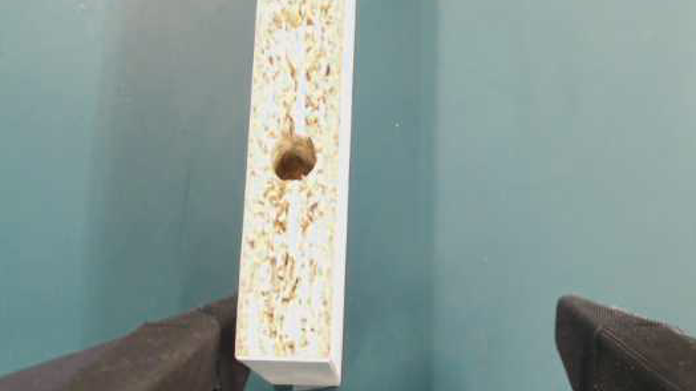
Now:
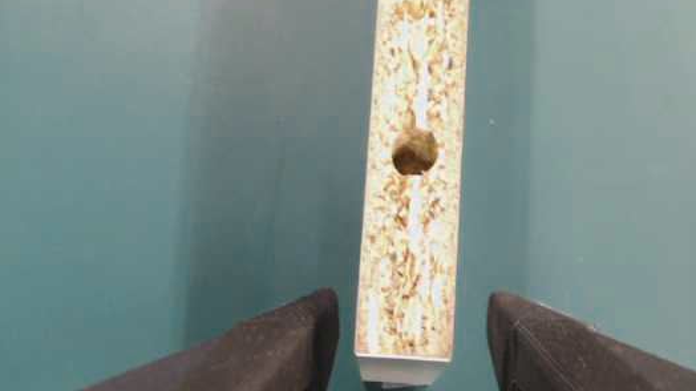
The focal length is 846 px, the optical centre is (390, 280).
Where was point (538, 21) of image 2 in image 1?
[442, 26]
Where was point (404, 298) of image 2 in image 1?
[284, 301]
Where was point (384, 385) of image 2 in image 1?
[295, 387]
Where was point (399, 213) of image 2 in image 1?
[278, 218]
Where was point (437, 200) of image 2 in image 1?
[316, 203]
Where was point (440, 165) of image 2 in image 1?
[318, 170]
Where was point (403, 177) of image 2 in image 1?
[283, 183]
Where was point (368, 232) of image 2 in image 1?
[248, 237]
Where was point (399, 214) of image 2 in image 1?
[278, 219]
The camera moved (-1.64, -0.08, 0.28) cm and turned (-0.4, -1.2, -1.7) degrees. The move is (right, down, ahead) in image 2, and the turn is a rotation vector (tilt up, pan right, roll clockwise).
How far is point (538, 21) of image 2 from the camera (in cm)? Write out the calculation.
Same point in image 1: (442, 26)
Lens distortion: small
Without the rotation = (442, 26) rotated by (0.4, 1.2, 1.7) degrees = (468, 21)
Shift in x = 468 − 538 = -70 px
Pixels from centre = 468 − 390 = 78 px
Depth = (focal length × move right − pixels from centre × move ahead) ÷ shift = (846 × (-1.64) − 78 × 0.28) ÷ (-70) = (-1387.44 − 21.84) ÷ (-70) = -1409.28 ÷ (-70) = 20.1 cm
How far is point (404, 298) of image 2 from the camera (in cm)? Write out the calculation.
Same point in image 1: (284, 301)
Lens distortion: small
Without the rotation = (284, 301) rotated by (0.4, 1.2, 1.7) degrees = (301, 292)
Shift in x = 301 − 404 = -103 px
Pixels from centre = 301 − 390 = -89 px
Depth = (focal length × move right − pixels from centre × move ahead) ÷ shift = (846 × (-1.64) − (-89) × 0.28) ÷ (-103) = (-1387.44 − (-24.92)) ÷ (-103) = -1362.52 ÷ (-103) = 13.2 cm
